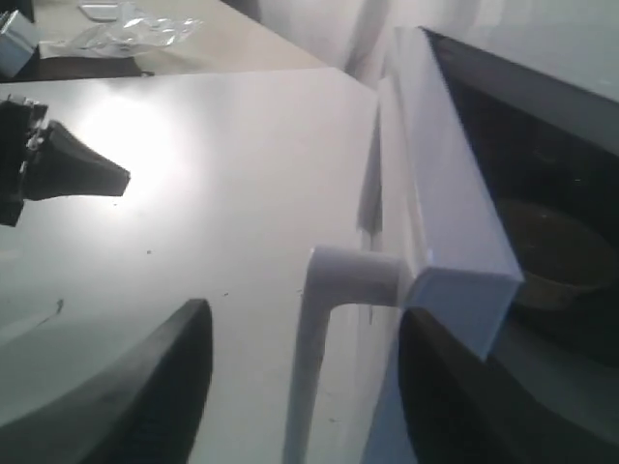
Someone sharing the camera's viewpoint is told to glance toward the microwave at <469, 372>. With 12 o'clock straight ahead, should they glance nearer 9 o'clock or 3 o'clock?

3 o'clock

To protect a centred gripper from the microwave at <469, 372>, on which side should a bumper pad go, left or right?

right

